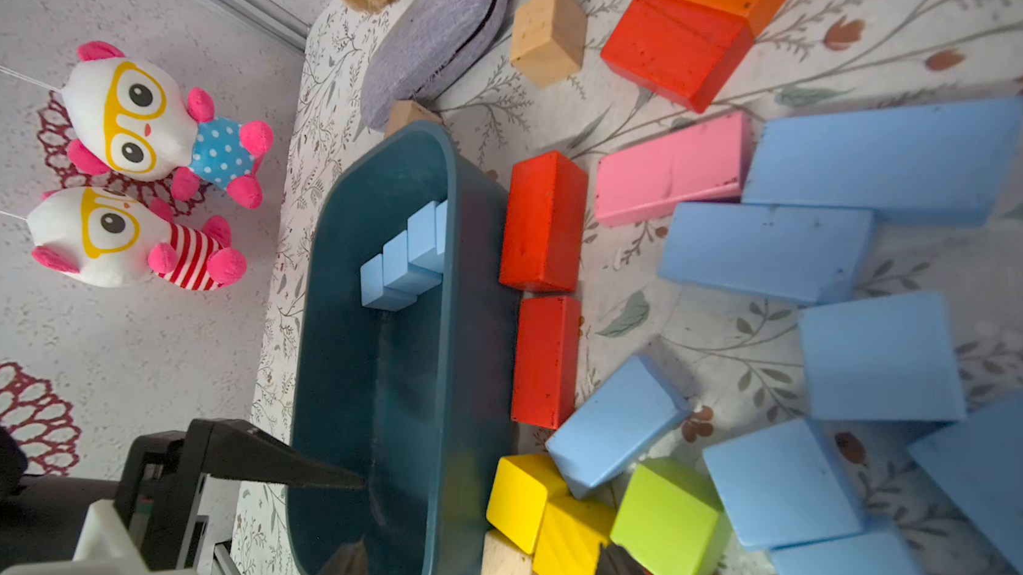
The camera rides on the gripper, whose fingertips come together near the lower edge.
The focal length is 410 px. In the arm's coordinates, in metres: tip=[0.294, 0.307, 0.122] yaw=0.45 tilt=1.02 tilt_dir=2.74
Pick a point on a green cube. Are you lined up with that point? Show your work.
Green cube: pixel (671, 529)
Going straight down, the gripper lands at: (643, 527)
Error right in the picture ≈ 0.010 m
Error up in the picture ≈ 0.001 m
Picture right, in the arm's axes = (cos(yaw), sin(yaw)) = (cos(0.45), sin(0.45)) = (0.900, 0.435)
Picture up, in the arm's axes = (-sin(yaw), cos(yaw)) = (-0.435, 0.900)
Move = error right × picture right + error up × picture up = 0.010 × (0.900, 0.435) + 0.001 × (-0.435, 0.900) = (0.009, 0.005) m
New position = tip + move = (0.294, 0.307) + (0.009, 0.005) = (0.303, 0.312) m
Distance to move = √(0.009² + 0.005²) = 0.010 m
Lined up (within 0.02 m)? 0.010 < 0.02, so yes
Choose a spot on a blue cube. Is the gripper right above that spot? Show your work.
Blue cube: pixel (786, 491)
Going straight down, the gripper lands at: (643, 527)
Error right in the picture ≈ 0.044 m
Error up in the picture ≈ 0.014 m
Picture right, in the arm's axes = (cos(yaw), sin(yaw)) = (cos(0.45), sin(0.45)) = (0.900, 0.435)
Picture up, in the arm's axes = (-sin(yaw), cos(yaw)) = (-0.435, 0.900)
Move = error right × picture right + error up × picture up = 0.044 × (0.900, 0.435) + 0.014 × (-0.435, 0.900) = (0.034, 0.032) m
New position = tip + move = (0.294, 0.307) + (0.034, 0.032) = (0.328, 0.339) m
Distance to move = √(0.034² + 0.032²) = 0.047 m
Lined up (within 0.02 m)? 0.047 ≥ 0.02, so no
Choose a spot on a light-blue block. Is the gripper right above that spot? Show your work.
Light-blue block: pixel (920, 163)
Going straight down, the gripper lands at: (643, 527)
Error right in the picture ≈ 0.085 m
Error up in the picture ≈ 0.102 m
Picture right, in the arm's axes = (cos(yaw), sin(yaw)) = (cos(0.45), sin(0.45)) = (0.900, 0.435)
Picture up, in the arm's axes = (-sin(yaw), cos(yaw)) = (-0.435, 0.900)
Move = error right × picture right + error up × picture up = 0.085 × (0.900, 0.435) + 0.102 × (-0.435, 0.900) = (0.032, 0.129) m
New position = tip + move = (0.294, 0.307) + (0.032, 0.129) = (0.326, 0.436) m
Distance to move = √(0.032² + 0.129²) = 0.133 m
Lined up (within 0.02 m)? 0.133 ≥ 0.02, so no
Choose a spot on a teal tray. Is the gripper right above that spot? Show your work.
Teal tray: pixel (403, 389)
Going straight down, the gripper lands at: (643, 527)
Error right in the picture ≈ -0.191 m
Error up in the picture ≈ 0.062 m
Picture right, in the arm's axes = (cos(yaw), sin(yaw)) = (cos(0.45), sin(0.45)) = (0.900, 0.435)
Picture up, in the arm's axes = (-sin(yaw), cos(yaw)) = (-0.435, 0.900)
Move = error right × picture right + error up × picture up = -0.191 × (0.900, 0.435) + 0.062 × (-0.435, 0.900) = (-0.199, -0.027) m
New position = tip + move = (0.294, 0.307) + (-0.199, -0.027) = (0.095, 0.280) m
Distance to move = √((-0.199)² + (-0.027)²) = 0.201 m
Lined up (within 0.02 m)? 0.201 ≥ 0.02, so no
